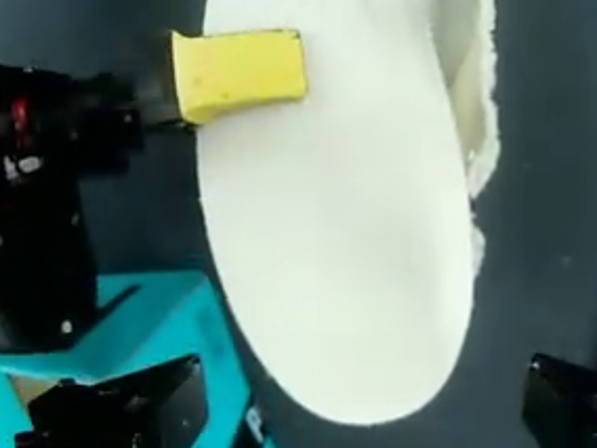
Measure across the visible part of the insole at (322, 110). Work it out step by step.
Physical span ≈ 7.9 cm
Edges: (197, 133), (443, 88)
Span in pixels = √((443 - 197)² + (133 - 88)²) = 250 px
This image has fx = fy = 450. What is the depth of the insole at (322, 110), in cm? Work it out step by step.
Depth = focal length · physical span / span in pixels = 450 · 7.9 / 250 = 14.2 cm
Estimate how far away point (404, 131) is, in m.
0.132
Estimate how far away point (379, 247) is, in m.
0.137
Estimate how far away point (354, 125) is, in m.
0.133
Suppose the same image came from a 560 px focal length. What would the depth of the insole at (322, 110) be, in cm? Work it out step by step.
Depth = focal length · physical span / span in pixels = 560 · 7.9 / 250 = 17.7 cm
